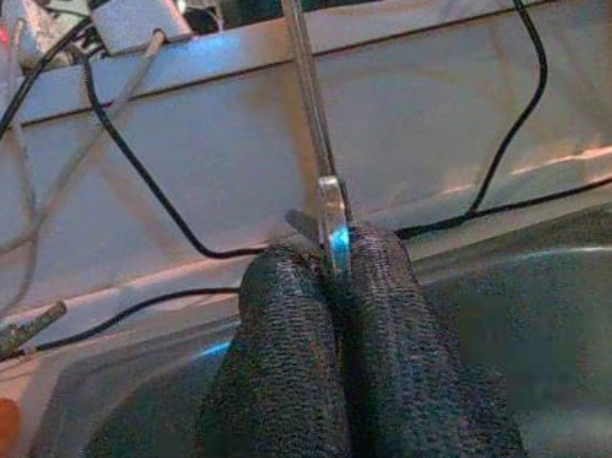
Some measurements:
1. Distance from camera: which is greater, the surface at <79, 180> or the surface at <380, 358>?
The surface at <79, 180>
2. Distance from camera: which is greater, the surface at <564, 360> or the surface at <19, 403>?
The surface at <564, 360>
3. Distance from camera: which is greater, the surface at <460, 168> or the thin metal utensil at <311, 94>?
The surface at <460, 168>
